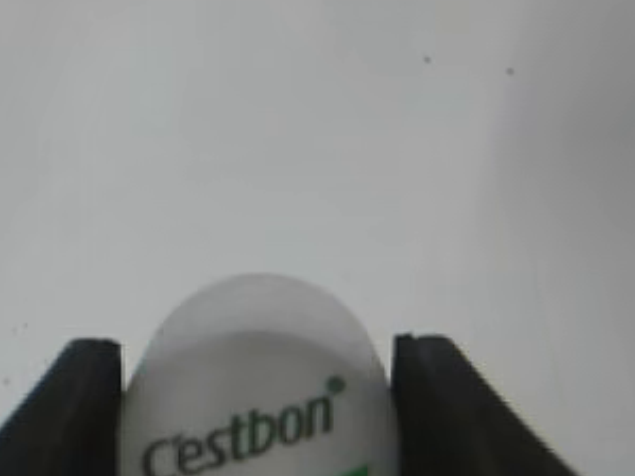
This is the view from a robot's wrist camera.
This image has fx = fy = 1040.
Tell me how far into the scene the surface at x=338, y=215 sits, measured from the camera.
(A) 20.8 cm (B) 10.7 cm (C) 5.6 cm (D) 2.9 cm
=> A
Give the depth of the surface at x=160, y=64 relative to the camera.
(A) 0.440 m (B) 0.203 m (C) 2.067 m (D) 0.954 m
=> B
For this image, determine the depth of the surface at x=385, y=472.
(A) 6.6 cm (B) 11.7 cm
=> B
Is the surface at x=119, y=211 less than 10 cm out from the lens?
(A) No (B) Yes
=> A
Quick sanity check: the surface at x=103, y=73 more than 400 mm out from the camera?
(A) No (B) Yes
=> A
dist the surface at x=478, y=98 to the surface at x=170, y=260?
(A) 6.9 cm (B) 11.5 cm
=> A
